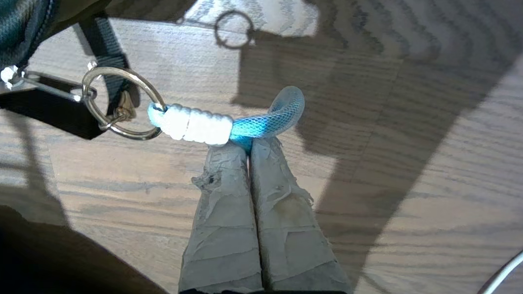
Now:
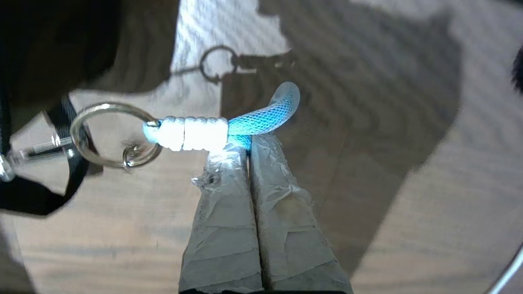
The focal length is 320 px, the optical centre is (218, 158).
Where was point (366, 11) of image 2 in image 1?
out of view
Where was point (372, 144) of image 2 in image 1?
[428, 74]
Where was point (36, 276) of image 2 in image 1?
[70, 210]
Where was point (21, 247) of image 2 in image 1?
[56, 178]
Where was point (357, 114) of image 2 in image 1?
[416, 39]
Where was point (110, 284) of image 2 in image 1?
[142, 221]
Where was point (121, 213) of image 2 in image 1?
[157, 146]
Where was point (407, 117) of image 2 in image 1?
[473, 43]
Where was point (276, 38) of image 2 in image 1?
out of view
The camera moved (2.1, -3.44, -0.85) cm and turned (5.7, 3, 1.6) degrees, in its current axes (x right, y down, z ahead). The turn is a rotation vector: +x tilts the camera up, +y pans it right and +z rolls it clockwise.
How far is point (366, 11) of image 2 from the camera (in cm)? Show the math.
In image 1: out of view, so can't triangulate
Estimated depth ≈ 23.4 cm
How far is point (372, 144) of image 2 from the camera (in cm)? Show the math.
In image 1: (428, 74)
Lens distortion: small
Without the rotation = (428, 74) rotated by (-5.7, -3, -1.6) degrees = (399, 104)
Shift in y = 104 - 144 = -40 px
Pixels from centre = 104 - 158 = -54 px
Depth = (focal length × move down - pixels from centre × move ahead) / shift = (320 × (-3.44) - (-54) × (-0.85)) / (-40) = (-1100.8 - 45.9) / (-40) = -1146.7 / (-40) = 28.7 cm
